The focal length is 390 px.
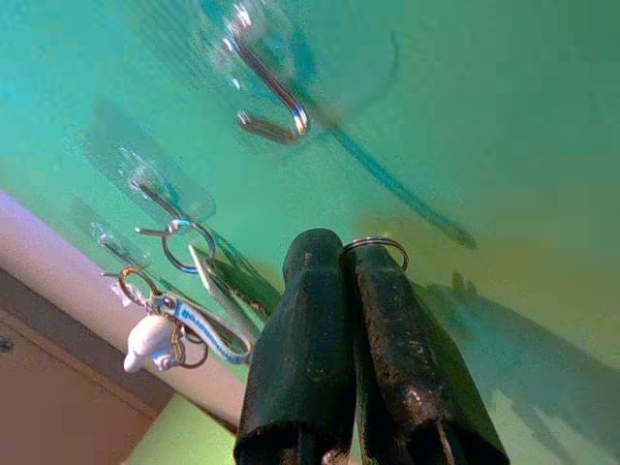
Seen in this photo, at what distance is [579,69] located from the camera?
6.1 cm

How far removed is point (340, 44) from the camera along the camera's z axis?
0.246 feet

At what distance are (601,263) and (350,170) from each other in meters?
0.058

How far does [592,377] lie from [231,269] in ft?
0.415

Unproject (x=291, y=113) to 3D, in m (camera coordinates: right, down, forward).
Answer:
(-0.004, -0.026, 0.090)

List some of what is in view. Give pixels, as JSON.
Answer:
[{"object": "key ring", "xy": [375, 241]}]

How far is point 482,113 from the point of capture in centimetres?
7.2

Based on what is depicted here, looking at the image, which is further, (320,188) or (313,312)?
(320,188)

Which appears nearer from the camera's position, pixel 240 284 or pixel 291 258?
pixel 291 258

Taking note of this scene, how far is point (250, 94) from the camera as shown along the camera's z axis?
9.0cm

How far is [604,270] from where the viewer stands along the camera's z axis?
83 millimetres

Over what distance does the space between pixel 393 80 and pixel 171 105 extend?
63mm

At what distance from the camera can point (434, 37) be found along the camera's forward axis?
6.6cm

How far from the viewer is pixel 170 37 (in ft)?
0.292

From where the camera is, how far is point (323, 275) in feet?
0.238

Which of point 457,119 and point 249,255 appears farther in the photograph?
point 249,255

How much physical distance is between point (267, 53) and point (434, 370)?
6.8cm

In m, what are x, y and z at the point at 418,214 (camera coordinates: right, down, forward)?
(0.027, -0.003, 0.096)
